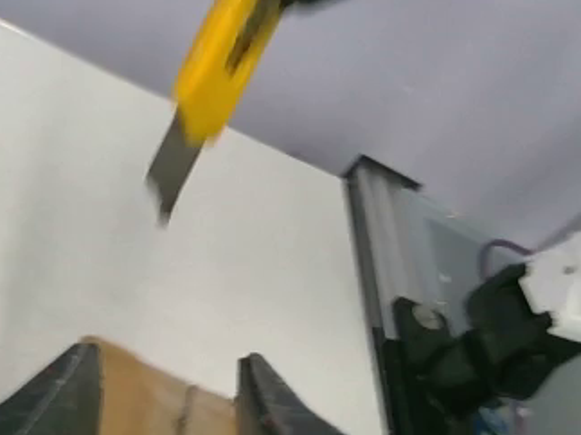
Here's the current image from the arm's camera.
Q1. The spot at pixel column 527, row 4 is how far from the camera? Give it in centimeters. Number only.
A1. 73.5

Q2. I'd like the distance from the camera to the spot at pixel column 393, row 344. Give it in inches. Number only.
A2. 26.5

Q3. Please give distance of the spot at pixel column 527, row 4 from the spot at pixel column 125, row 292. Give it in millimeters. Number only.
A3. 483

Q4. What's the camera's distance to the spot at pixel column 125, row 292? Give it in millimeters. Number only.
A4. 521

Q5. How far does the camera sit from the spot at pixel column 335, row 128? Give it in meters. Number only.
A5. 0.825

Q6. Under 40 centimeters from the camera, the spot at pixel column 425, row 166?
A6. nope

